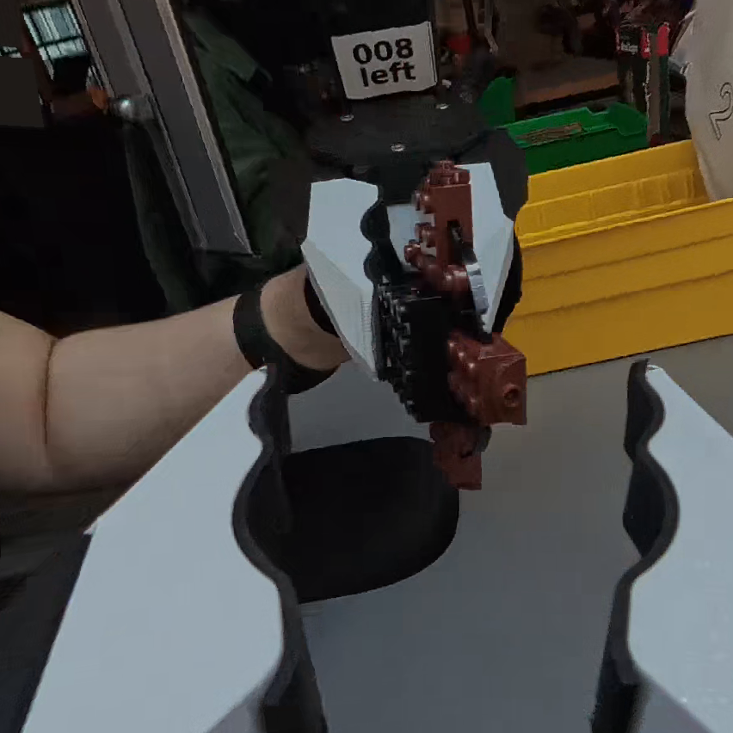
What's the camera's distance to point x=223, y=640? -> Looks like 7.6 centimetres.
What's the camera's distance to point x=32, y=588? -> Looks like 8.6 centimetres.
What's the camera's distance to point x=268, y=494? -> Looks like 10.7 centimetres.
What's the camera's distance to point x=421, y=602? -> Looks like 32.6 centimetres.
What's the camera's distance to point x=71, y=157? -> Looks like 132.5 centimetres.
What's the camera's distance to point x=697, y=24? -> Looks like 56.1 centimetres.
